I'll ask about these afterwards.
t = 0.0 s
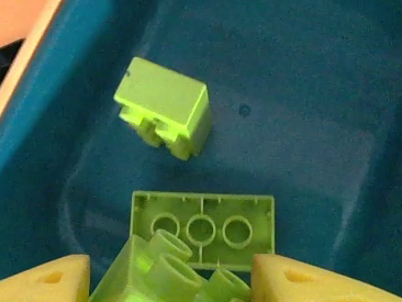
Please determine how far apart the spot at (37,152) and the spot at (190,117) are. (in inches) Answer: 3.0
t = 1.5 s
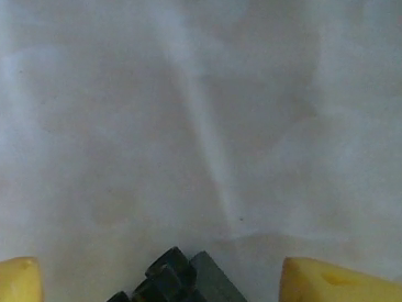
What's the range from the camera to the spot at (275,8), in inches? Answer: 4.1
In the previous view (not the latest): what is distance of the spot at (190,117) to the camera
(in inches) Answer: 6.4
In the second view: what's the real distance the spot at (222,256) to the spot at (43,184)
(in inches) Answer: 1.9
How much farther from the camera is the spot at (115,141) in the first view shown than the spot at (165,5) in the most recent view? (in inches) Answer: 4.8
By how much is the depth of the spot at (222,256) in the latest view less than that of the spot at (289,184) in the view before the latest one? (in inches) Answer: 4.5
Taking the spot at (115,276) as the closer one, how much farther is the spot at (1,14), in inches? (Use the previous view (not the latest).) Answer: 6.6
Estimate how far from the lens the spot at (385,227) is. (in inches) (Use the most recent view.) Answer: 4.0
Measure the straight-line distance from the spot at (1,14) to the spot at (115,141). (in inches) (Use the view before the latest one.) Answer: 4.3
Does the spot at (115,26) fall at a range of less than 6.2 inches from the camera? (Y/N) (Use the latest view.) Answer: Y
